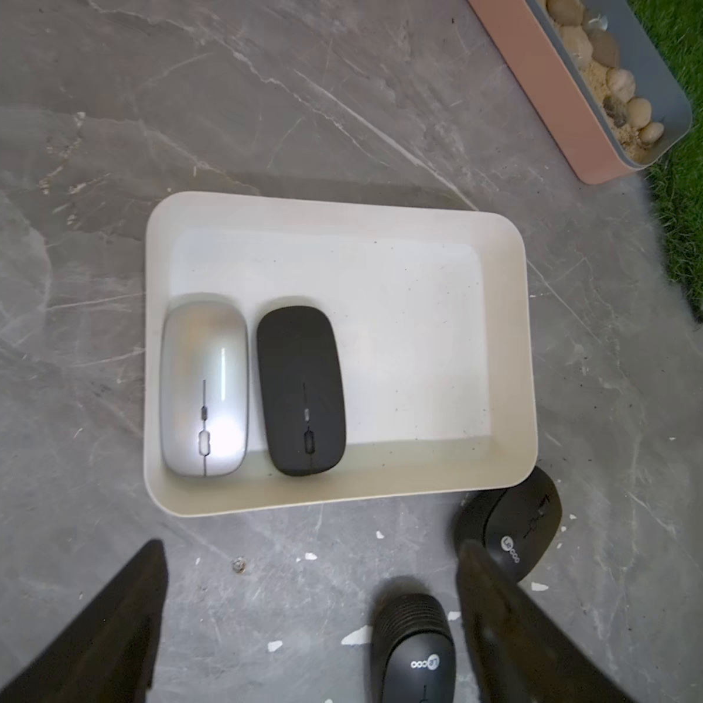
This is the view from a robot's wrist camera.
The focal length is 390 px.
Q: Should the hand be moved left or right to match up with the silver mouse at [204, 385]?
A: Left.
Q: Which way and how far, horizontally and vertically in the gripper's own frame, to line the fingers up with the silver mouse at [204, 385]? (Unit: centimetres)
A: 6.3 cm left, 4.9 cm down.
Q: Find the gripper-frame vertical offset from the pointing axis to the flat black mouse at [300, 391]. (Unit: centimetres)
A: 6.0 cm down.
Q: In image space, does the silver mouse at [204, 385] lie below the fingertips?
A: No.
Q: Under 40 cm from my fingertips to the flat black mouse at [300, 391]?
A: Yes.
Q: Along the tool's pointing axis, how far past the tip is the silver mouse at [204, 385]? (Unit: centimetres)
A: 15.1 cm.
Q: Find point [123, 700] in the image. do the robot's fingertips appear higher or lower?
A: Higher.
